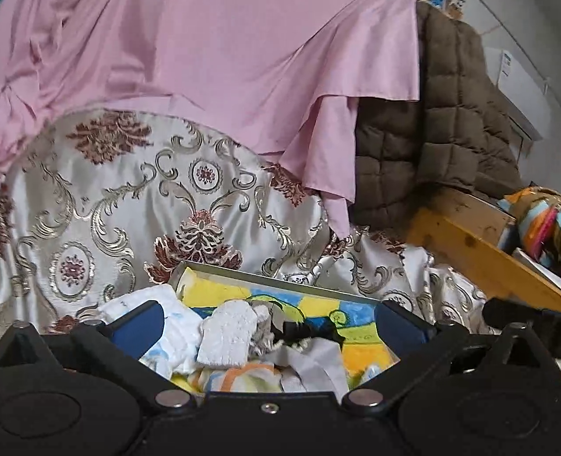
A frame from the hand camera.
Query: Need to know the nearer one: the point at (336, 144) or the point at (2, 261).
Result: point at (2, 261)
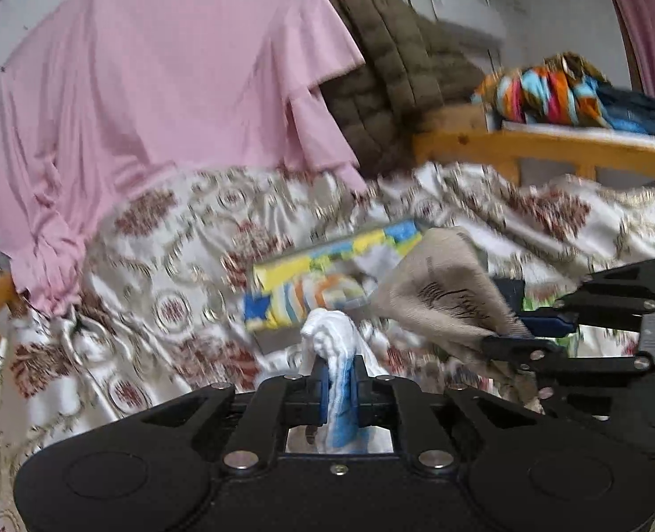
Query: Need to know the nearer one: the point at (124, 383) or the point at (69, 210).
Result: point at (124, 383)
